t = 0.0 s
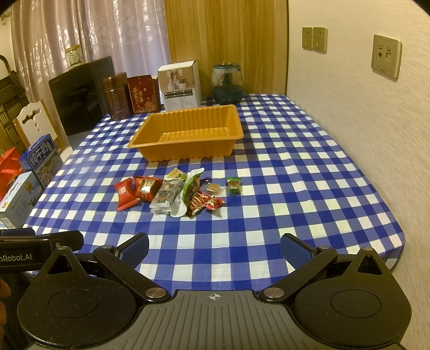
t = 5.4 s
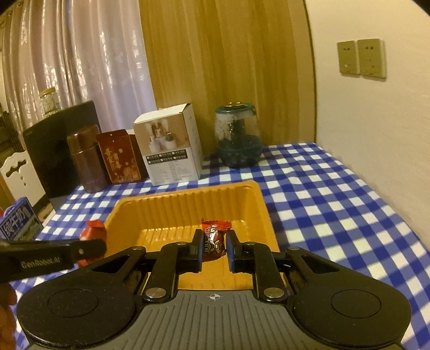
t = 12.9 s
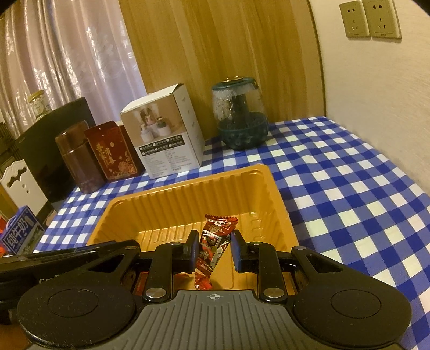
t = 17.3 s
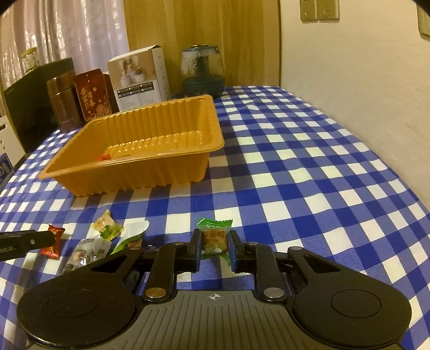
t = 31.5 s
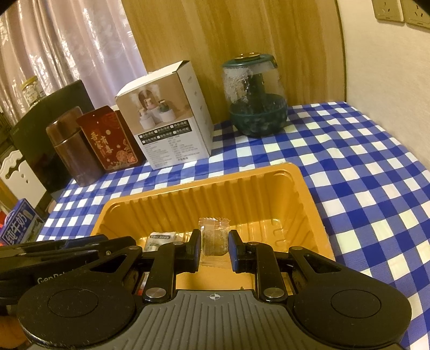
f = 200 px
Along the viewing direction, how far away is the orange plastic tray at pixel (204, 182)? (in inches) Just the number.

9.6

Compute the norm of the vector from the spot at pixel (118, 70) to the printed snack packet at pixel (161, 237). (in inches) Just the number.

52.9

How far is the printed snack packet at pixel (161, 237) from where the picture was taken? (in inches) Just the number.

10.1

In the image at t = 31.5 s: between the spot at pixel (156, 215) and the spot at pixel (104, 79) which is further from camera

spot at pixel (104, 79)

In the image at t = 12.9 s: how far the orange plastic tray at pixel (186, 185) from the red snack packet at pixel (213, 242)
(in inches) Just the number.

6.8

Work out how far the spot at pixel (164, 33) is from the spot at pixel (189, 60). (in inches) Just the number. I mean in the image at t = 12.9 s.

4.2

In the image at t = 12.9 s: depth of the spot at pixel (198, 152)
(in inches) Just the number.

18.5

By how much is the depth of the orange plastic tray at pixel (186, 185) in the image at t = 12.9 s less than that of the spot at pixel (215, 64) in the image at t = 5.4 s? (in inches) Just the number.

8.2

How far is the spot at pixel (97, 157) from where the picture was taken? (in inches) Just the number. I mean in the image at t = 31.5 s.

18.2

